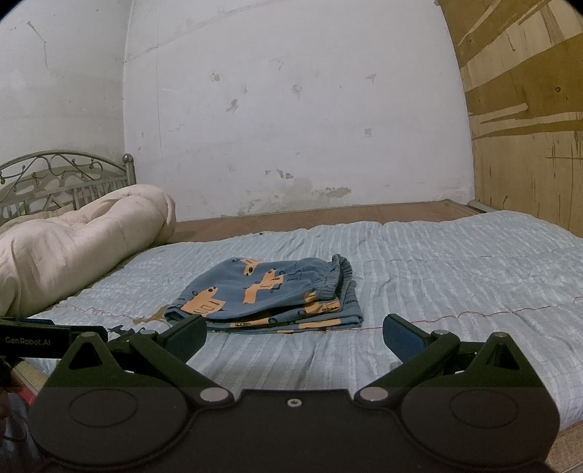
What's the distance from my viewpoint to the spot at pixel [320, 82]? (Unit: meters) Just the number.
1.359
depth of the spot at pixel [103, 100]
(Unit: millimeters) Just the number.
1462
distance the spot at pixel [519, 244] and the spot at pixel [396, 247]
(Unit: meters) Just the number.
0.270
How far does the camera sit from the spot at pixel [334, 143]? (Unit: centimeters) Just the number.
145.6
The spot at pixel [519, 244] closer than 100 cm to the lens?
yes
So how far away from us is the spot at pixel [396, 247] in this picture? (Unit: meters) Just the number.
0.508
